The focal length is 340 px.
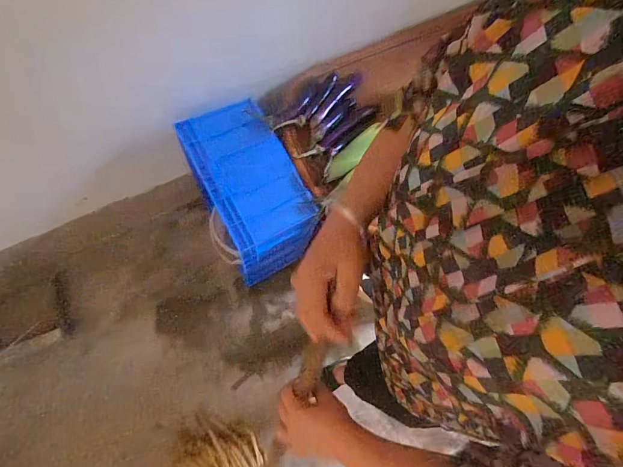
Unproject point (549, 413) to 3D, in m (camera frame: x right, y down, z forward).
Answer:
(0.135, 0.102, 0.195)

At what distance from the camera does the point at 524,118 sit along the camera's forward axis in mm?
207

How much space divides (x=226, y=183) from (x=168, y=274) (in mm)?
549

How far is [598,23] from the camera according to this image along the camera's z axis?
18.0cm

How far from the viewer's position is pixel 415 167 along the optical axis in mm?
278

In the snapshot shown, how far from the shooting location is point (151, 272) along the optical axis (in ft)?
3.950

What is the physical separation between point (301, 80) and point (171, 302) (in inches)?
33.66

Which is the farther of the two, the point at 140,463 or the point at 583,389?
the point at 140,463

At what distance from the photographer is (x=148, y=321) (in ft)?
3.822

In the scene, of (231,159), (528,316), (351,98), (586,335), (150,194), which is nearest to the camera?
(586,335)

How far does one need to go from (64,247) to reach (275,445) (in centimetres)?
92.1

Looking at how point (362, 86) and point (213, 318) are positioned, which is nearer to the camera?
point (362, 86)

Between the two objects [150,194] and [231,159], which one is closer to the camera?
[231,159]

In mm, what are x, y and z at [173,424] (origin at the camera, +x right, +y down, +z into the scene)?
(-441, 610, 1095)

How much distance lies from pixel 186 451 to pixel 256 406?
24.4 centimetres

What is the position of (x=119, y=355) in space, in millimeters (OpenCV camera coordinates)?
(-622, 396, 1111)

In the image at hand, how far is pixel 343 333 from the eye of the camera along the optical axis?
1.043 ft

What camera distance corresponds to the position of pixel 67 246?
110.8cm

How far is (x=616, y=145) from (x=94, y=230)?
51.05 inches

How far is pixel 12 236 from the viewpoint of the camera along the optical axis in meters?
1.015

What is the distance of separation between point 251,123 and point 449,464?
0.785 meters

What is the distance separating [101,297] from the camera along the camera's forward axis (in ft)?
3.732

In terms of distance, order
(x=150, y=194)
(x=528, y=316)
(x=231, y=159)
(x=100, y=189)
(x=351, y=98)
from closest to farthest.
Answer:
(x=528, y=316) → (x=231, y=159) → (x=351, y=98) → (x=100, y=189) → (x=150, y=194)
